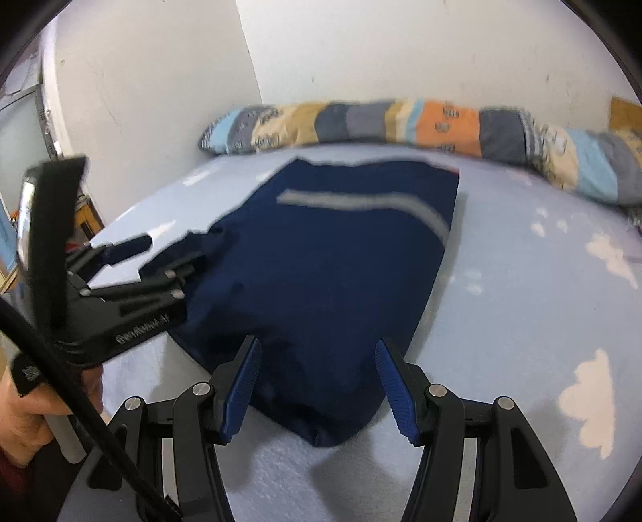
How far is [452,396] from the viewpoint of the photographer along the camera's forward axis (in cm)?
6.7

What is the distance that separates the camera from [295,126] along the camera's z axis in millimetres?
695

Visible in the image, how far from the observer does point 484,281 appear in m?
0.202

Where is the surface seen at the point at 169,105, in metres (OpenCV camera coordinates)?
(-0.626, -0.729, 0.719)

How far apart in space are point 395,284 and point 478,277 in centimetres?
11.5

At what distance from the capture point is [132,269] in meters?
0.344

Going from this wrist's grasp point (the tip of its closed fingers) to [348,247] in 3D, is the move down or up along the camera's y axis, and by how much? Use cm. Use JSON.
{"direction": "up", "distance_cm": 6.0}

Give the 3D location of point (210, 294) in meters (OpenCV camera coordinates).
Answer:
(-0.096, 0.017, 0.209)

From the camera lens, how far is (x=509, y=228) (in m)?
0.253

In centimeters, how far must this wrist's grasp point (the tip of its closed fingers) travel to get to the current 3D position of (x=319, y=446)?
7.4

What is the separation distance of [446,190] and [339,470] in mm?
304

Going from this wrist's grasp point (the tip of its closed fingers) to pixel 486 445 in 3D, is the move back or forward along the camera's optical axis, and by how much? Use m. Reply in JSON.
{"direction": "back", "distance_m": 0.079}

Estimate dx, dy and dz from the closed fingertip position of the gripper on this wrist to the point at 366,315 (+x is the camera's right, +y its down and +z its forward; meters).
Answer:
(0.030, -0.012, 0.022)

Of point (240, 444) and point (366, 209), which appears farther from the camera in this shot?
point (366, 209)

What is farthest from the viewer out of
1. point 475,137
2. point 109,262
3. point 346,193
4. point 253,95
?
point 253,95

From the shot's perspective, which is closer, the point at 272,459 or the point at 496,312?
the point at 272,459

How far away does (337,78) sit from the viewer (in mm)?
918

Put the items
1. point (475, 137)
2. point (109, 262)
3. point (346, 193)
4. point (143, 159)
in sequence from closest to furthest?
1. point (109, 262)
2. point (346, 193)
3. point (475, 137)
4. point (143, 159)

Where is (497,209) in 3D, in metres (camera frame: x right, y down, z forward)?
(0.276, -0.101, 0.291)

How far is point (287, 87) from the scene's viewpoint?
3.442ft

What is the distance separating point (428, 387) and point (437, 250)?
0.156 metres

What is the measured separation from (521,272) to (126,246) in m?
0.395

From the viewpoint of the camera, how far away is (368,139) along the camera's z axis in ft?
2.017

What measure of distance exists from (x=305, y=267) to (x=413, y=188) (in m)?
0.154

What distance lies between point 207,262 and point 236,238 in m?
0.041

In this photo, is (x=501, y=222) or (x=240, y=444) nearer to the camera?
(x=240, y=444)

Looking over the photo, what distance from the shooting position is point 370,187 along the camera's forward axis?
10.15 inches
